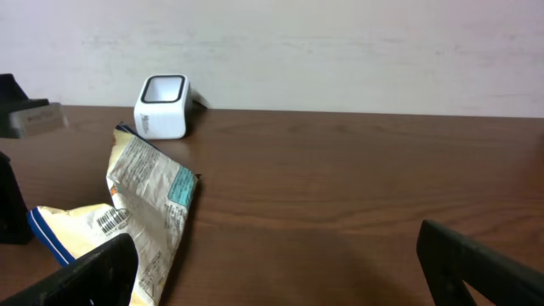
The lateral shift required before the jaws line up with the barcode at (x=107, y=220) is 12.4 centimeters to the left.
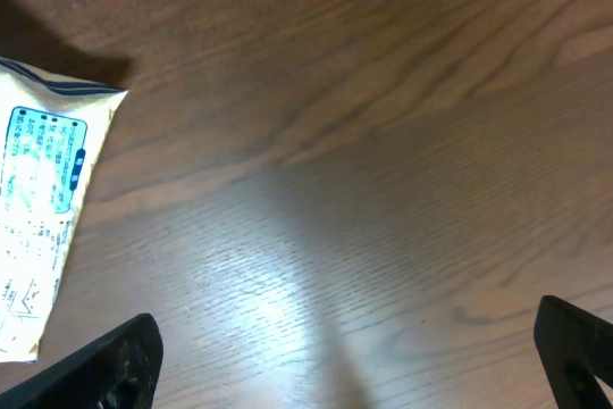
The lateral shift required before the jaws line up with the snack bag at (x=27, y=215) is 18.0 centimeters to the left.
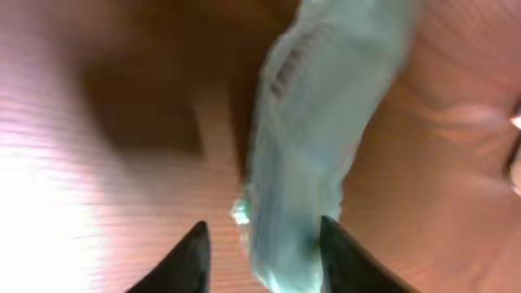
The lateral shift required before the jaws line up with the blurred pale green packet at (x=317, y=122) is 3.0 centimeters to the right.
